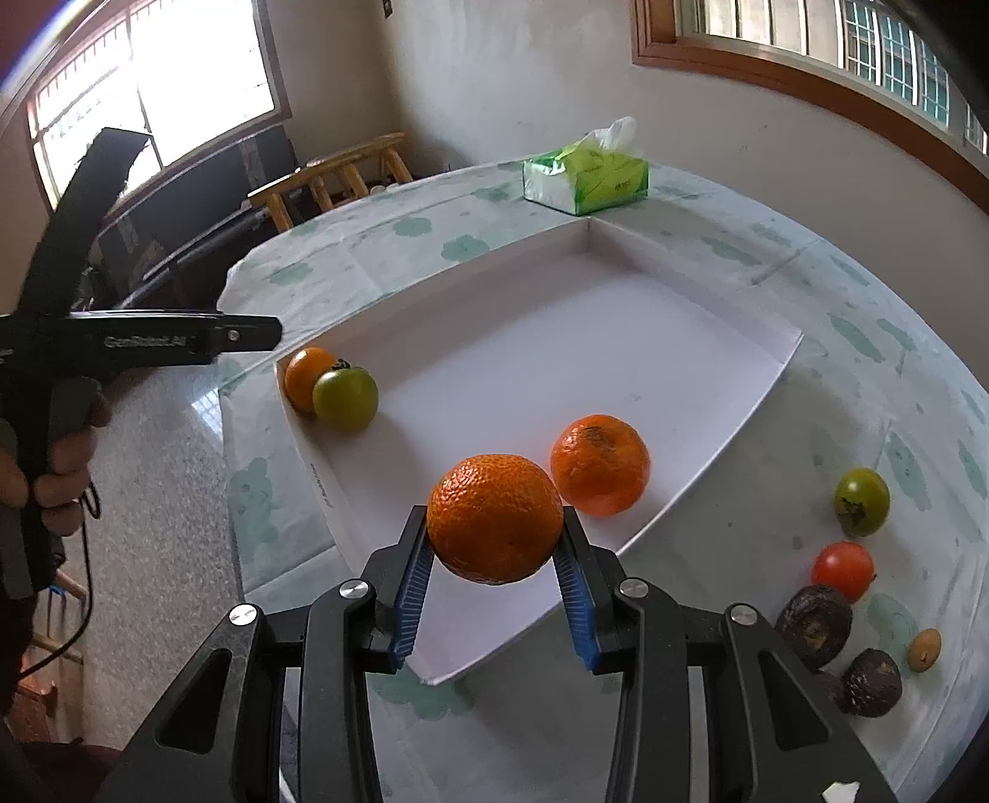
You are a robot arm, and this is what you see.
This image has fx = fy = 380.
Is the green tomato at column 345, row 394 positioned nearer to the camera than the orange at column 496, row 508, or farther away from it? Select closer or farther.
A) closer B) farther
B
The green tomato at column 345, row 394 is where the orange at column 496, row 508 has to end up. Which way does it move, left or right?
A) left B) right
A
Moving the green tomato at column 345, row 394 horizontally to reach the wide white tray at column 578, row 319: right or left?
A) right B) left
A
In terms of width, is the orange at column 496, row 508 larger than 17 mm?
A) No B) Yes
B
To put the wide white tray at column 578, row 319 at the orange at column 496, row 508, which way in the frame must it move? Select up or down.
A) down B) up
A
